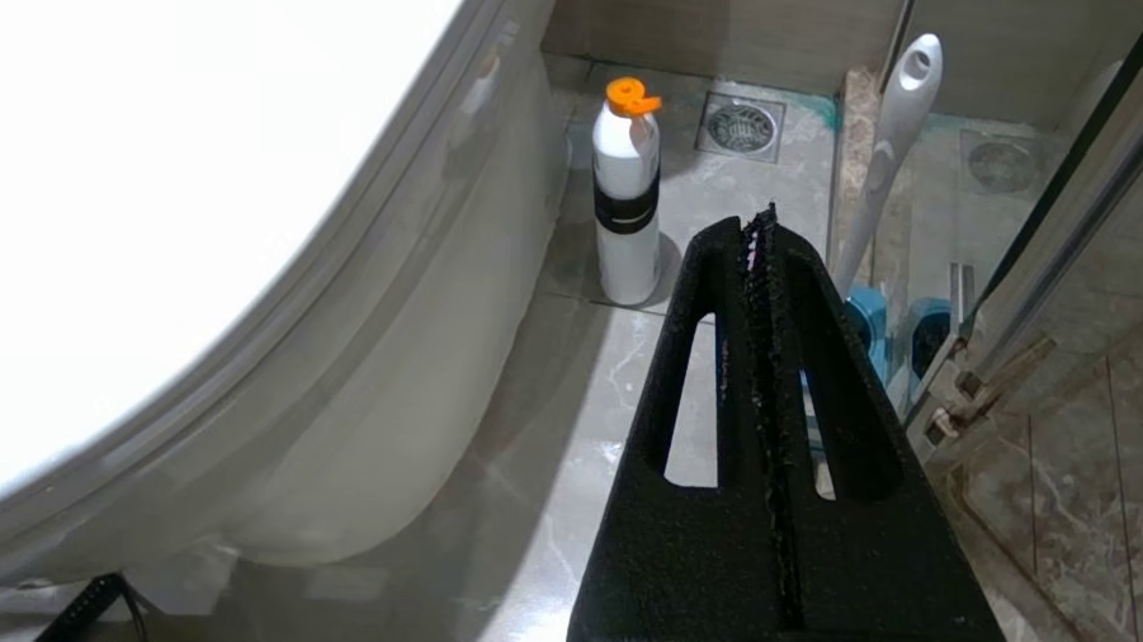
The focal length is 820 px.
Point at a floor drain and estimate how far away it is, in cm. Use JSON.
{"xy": [740, 124], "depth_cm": 94.3}
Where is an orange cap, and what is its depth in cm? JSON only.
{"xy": [627, 90], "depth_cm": 61.1}
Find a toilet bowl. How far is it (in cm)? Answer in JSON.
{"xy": [209, 154], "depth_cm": 39.2}
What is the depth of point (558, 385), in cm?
76.6
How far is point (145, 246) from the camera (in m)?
0.36
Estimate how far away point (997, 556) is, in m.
0.67
